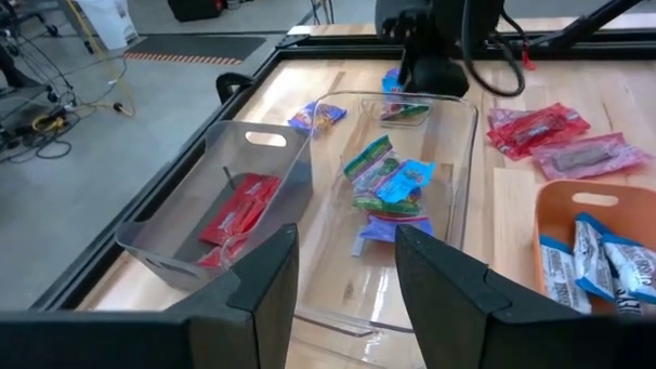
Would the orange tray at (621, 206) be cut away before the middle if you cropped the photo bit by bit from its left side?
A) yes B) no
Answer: B
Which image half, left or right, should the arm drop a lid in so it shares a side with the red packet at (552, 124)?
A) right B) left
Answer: A
